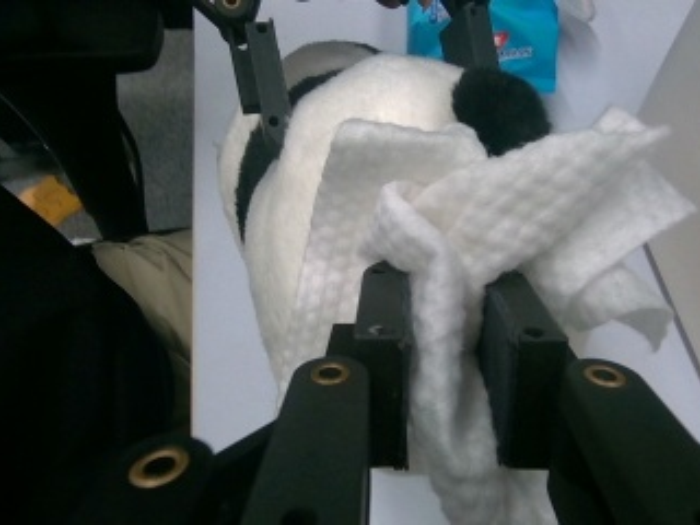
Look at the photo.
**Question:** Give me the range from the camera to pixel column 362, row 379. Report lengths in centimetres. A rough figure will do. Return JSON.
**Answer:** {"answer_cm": 7}

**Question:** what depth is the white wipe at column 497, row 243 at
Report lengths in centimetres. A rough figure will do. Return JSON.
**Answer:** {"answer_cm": 9}

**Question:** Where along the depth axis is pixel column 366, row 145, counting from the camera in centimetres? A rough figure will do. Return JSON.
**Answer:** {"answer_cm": 9}

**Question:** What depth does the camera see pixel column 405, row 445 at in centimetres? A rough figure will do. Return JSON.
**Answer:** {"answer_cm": 8}

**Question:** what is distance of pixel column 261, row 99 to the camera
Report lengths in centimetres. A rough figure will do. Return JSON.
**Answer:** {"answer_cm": 15}

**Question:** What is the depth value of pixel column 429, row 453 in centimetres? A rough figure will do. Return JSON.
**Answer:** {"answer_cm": 8}

